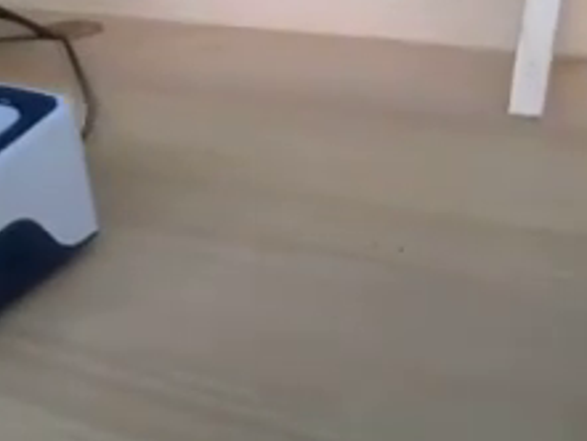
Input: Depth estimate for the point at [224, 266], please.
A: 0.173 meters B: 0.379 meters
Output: B
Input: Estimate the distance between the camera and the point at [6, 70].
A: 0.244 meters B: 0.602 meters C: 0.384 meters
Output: B
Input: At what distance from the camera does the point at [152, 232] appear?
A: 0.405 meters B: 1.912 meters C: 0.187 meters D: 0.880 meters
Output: A
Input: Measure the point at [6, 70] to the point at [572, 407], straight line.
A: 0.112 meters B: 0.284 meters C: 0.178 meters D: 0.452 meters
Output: D
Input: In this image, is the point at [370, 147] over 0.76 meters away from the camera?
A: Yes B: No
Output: B
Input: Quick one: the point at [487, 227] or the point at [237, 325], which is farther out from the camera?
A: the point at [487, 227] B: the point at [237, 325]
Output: A
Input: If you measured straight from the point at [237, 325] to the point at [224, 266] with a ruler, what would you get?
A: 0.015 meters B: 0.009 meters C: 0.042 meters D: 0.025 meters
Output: C
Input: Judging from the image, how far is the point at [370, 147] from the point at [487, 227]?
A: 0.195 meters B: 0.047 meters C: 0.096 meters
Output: C
